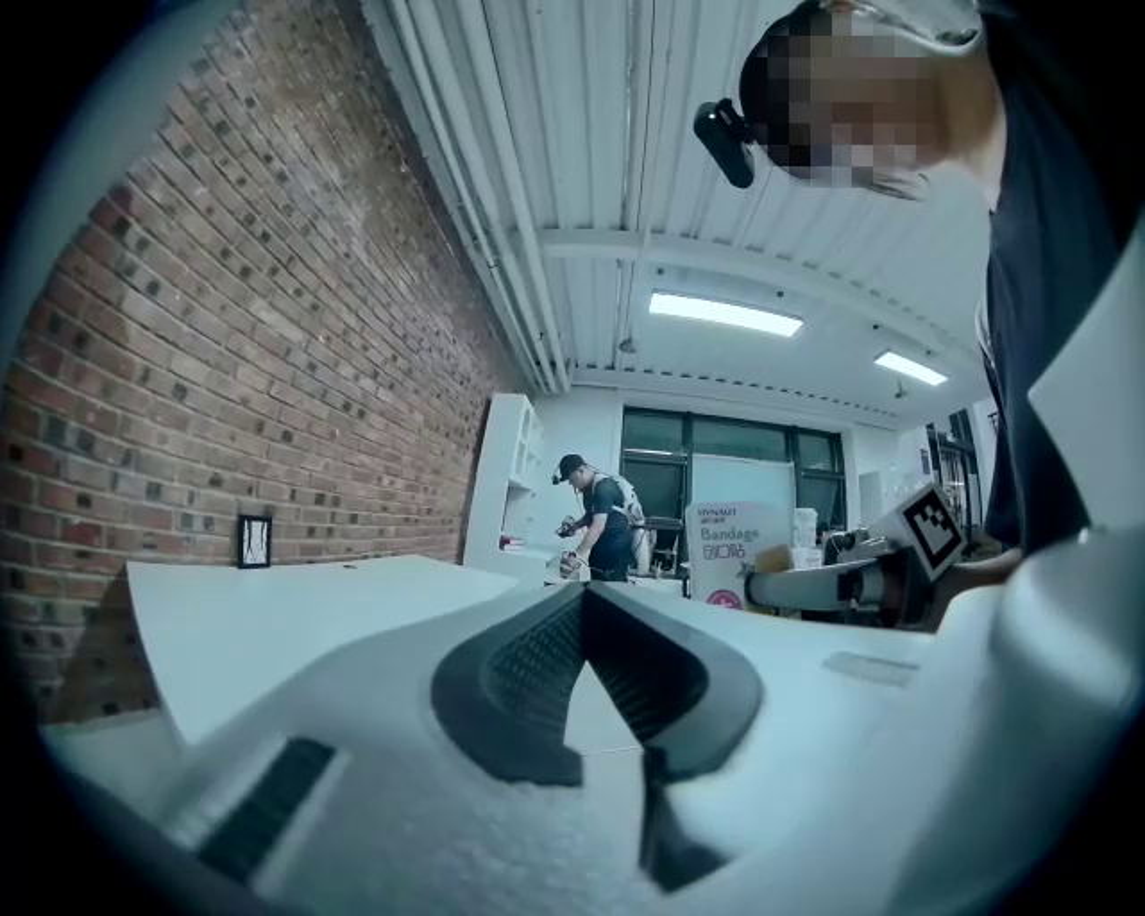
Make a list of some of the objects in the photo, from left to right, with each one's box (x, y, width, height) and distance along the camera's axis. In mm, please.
white shelf unit: [463, 394, 84, 184]; 1857 mm
fluorescent ceiling light: [649, 293, 154, 43]; 1641 mm

